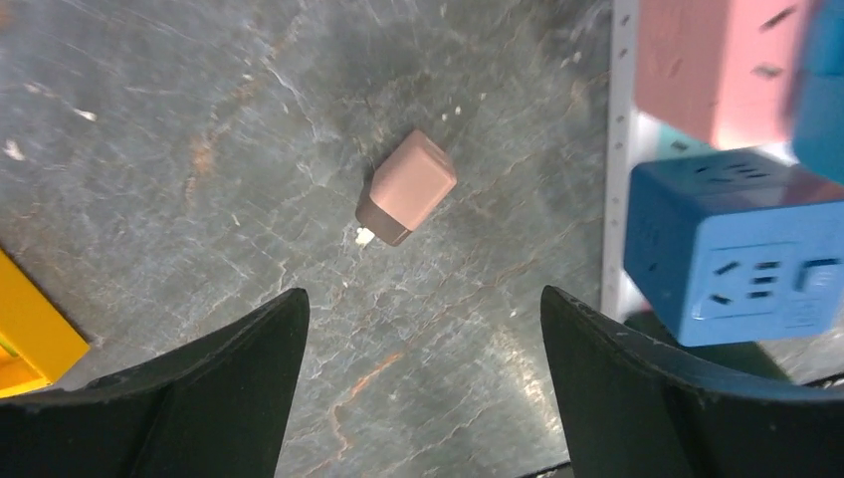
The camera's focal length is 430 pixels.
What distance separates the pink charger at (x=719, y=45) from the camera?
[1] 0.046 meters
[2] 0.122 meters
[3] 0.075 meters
2
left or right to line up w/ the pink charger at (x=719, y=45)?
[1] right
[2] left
1
